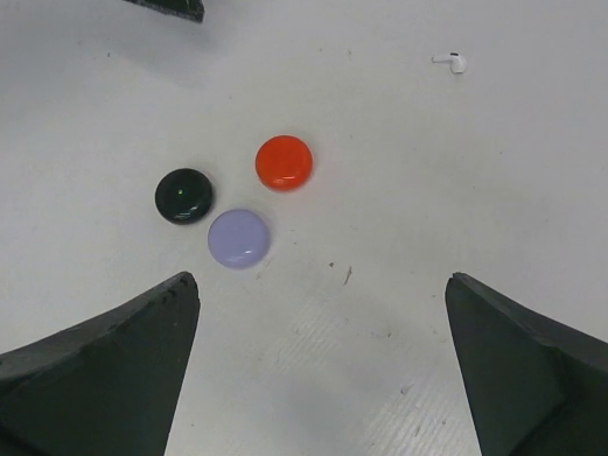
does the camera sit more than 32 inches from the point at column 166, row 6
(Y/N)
N
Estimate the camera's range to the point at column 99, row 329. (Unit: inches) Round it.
4 inches
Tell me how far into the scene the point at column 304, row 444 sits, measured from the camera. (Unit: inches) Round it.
13 inches
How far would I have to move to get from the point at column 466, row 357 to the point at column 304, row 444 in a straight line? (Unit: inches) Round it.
10 inches
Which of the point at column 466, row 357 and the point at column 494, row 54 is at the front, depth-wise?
the point at column 466, row 357
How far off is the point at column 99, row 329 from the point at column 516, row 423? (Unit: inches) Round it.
4 inches
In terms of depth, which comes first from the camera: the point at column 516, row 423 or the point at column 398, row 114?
the point at column 516, row 423
